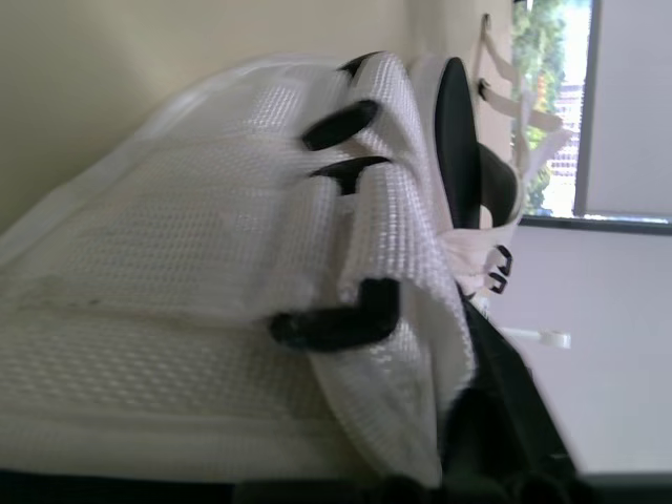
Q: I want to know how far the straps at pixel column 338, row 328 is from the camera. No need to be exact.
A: approximately 6 centimeters
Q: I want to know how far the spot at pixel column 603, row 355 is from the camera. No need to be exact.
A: approximately 75 centimeters
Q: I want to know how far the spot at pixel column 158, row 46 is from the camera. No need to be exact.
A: approximately 10 centimeters
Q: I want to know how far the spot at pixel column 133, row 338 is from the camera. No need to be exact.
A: approximately 6 centimeters
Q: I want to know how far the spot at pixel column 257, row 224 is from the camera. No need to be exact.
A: approximately 7 centimeters
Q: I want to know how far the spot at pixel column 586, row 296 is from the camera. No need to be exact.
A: approximately 84 centimeters
